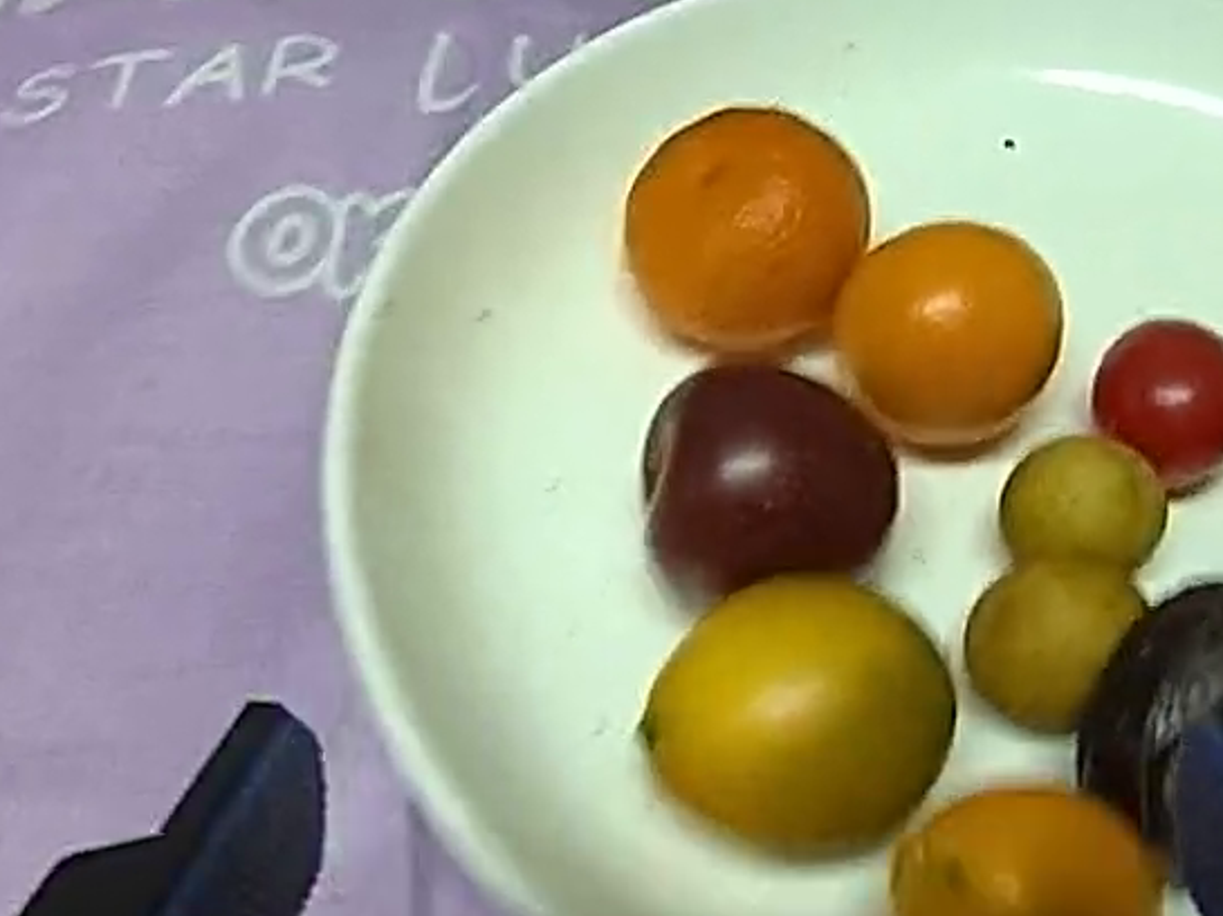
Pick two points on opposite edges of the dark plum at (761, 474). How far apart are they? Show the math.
Actual span: about 3.6 cm
Opposite edges: (647, 497), (889, 450)
Apparent span = sqrt((889 - 647)^2 + (497 - 450)^2) = 247 px
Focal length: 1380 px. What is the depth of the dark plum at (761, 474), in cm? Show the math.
Depth = focal length * actual span / apparent span = 1380 * 3.6 / 247 = 20.1 cm
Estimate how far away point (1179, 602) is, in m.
0.176
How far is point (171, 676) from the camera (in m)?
0.206
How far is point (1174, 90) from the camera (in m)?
0.295
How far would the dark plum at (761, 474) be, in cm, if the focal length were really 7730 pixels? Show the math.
Depth = focal length * actual span / apparent span = 7730 * 3.6 / 247 = 112.7 cm
